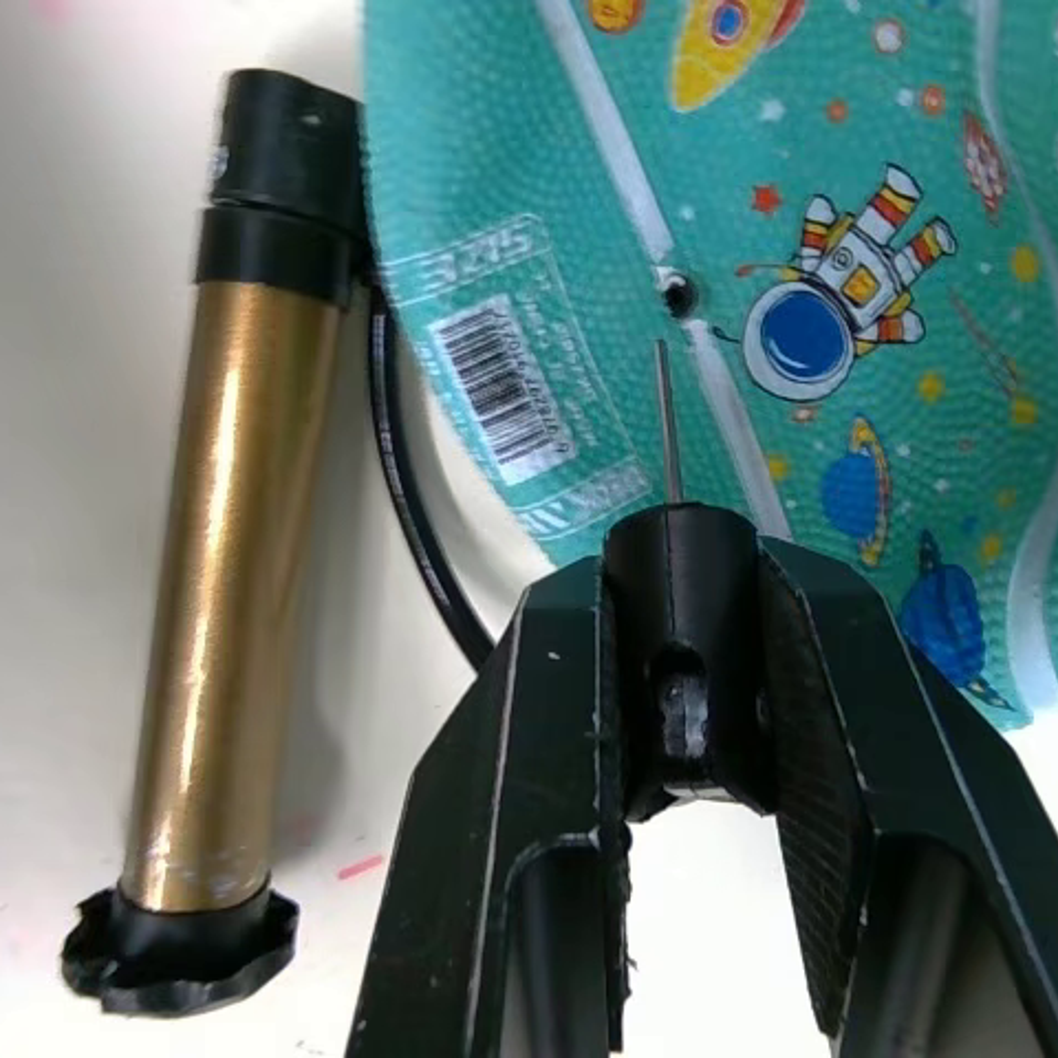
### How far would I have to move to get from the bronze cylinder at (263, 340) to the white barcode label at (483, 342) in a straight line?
Around 6 cm

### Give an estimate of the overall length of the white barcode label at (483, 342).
Around 3 cm

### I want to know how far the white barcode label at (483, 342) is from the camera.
Around 14 cm

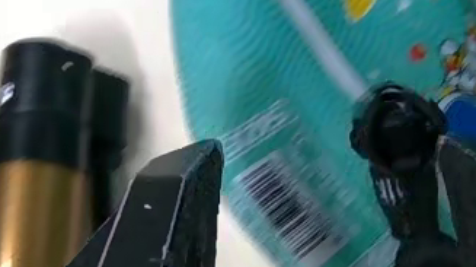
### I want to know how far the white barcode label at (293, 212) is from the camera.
Around 15 cm

